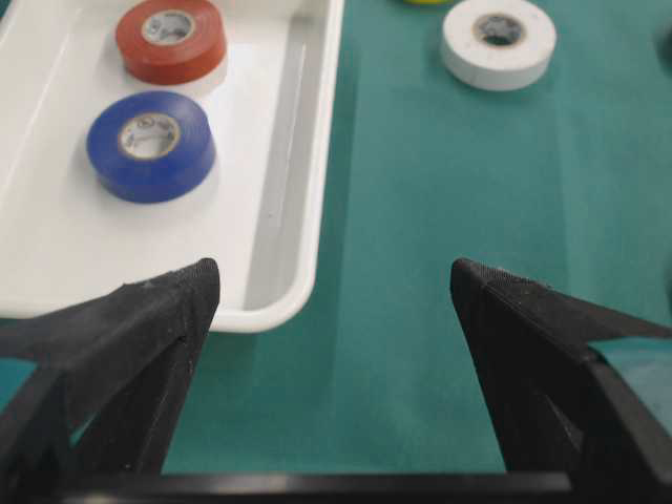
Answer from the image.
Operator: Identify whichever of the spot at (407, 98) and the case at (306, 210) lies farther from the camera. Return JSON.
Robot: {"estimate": "spot at (407, 98)"}
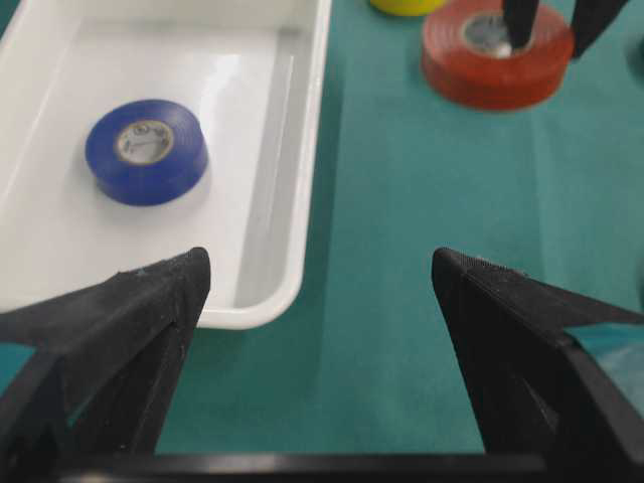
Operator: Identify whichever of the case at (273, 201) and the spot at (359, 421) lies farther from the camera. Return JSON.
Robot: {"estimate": "case at (273, 201)"}
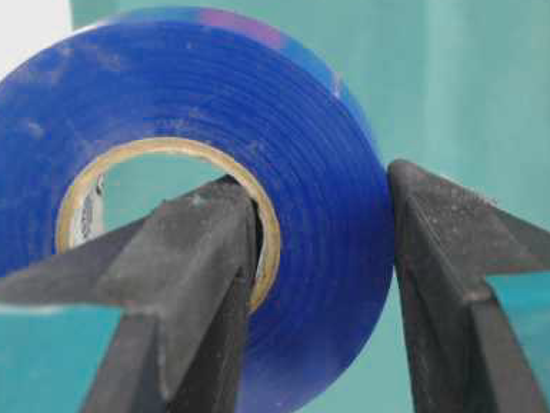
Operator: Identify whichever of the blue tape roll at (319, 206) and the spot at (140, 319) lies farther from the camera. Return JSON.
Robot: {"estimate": "blue tape roll at (319, 206)"}
